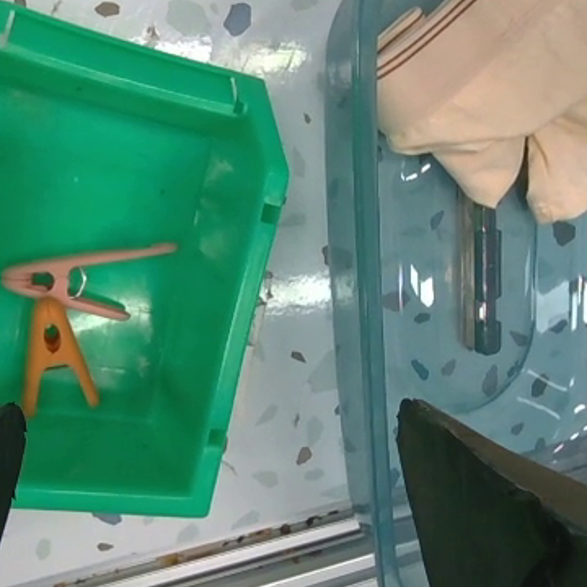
Is nudging the salmon-pink clip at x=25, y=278 to the right in the camera frame the way to close the gap between it and the gripper?
yes
Suppose someone pokes the salmon-pink clip so it slides right in the picture; does it go toward the centre or away from the centre of the frame?
toward the centre
